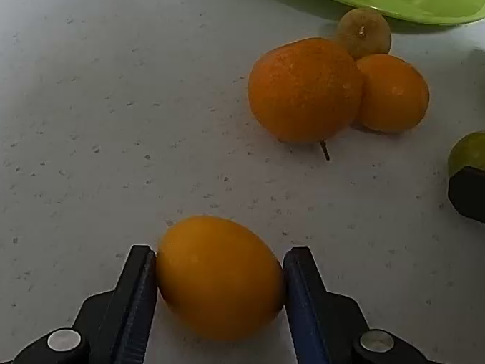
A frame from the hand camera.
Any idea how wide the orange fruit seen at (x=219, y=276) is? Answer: 30 millimeters
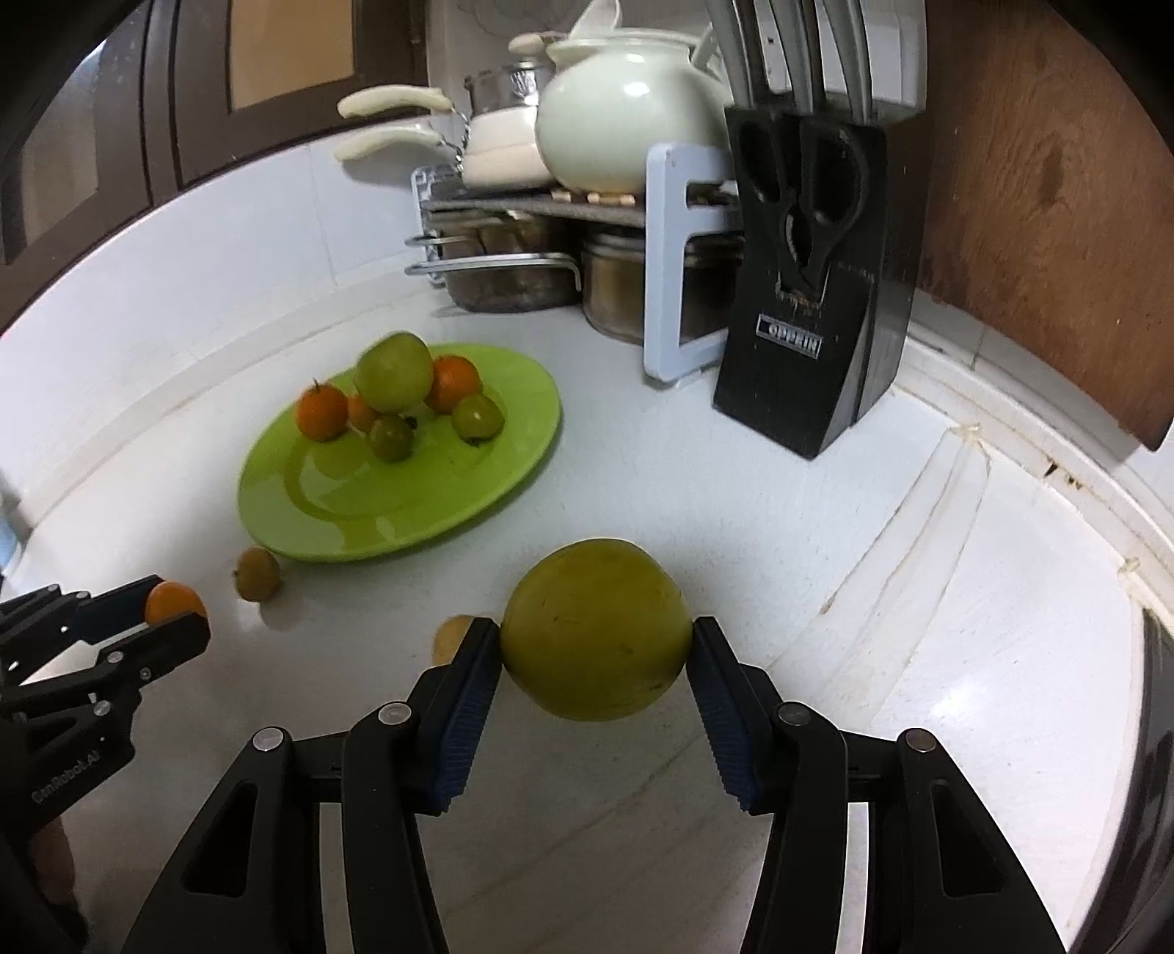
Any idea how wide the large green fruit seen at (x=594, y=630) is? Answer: 47 millimeters
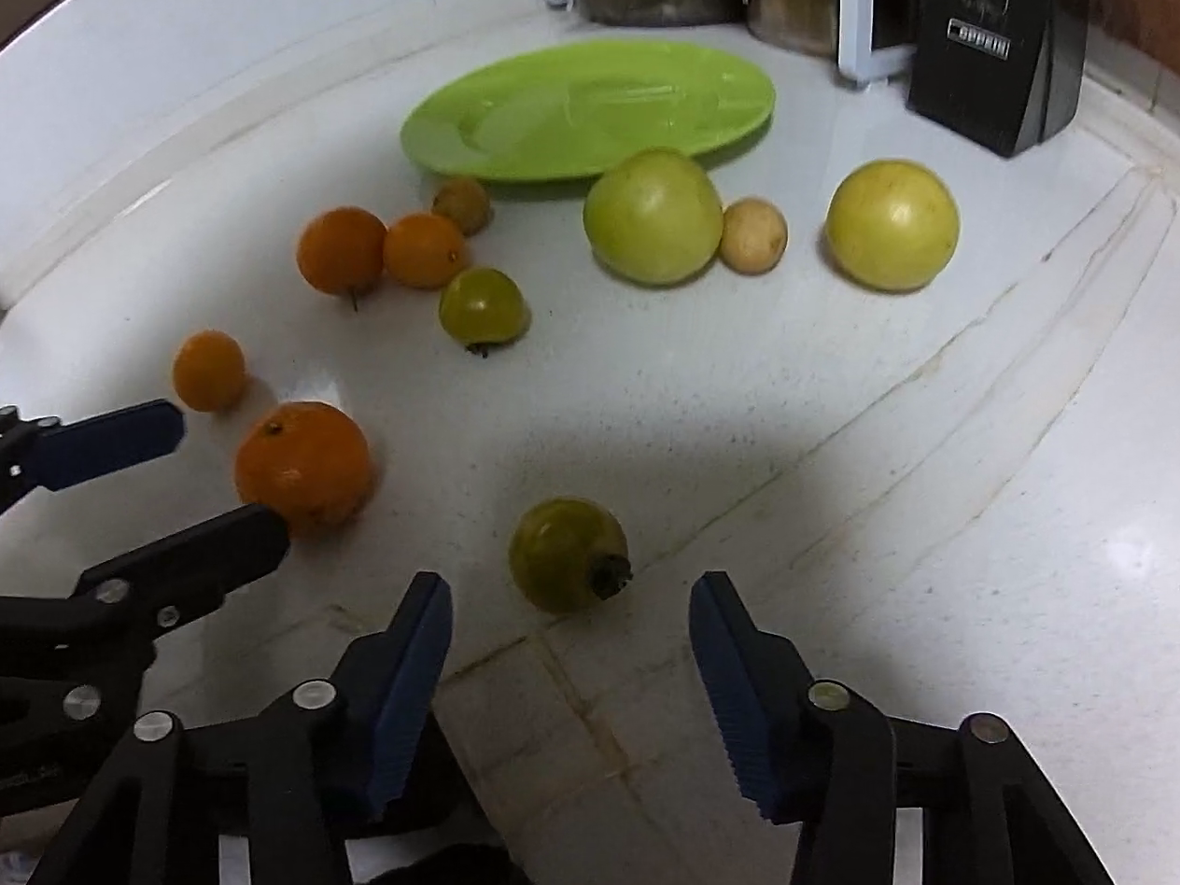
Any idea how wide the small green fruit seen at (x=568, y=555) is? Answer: 29 millimeters
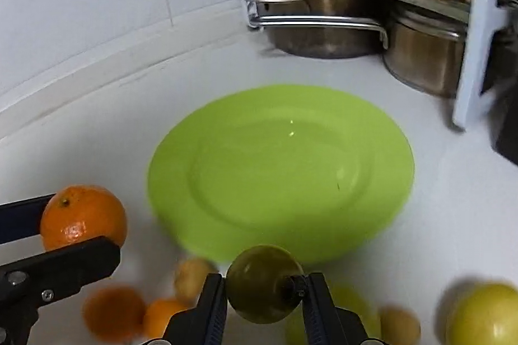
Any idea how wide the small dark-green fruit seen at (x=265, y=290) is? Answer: 23 millimeters
